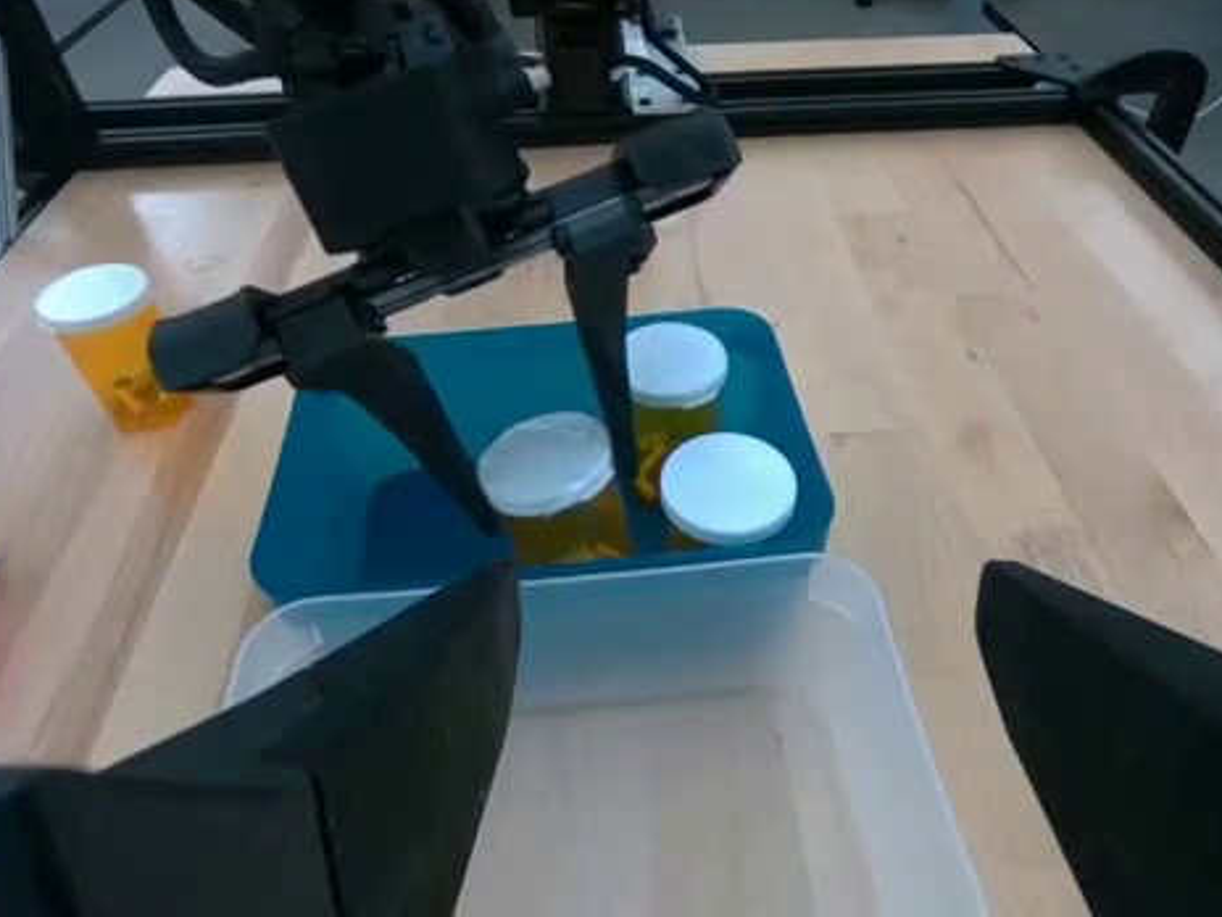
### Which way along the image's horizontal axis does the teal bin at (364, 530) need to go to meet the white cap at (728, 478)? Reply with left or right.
right

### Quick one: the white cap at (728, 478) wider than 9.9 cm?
nope

